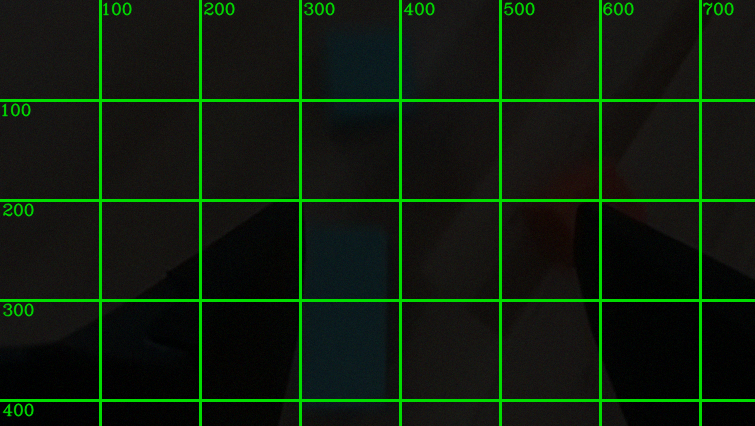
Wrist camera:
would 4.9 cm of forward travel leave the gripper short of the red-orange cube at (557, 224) Yes.
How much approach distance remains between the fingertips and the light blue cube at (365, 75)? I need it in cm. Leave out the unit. 11.0
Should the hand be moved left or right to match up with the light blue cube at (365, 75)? left
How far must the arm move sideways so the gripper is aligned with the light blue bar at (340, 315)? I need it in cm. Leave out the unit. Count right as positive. -3.0
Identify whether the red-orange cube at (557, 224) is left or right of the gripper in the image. right
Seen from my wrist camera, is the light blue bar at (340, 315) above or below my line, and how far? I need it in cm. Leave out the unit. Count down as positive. +7.7
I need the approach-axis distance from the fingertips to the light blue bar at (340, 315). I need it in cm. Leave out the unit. 8.1
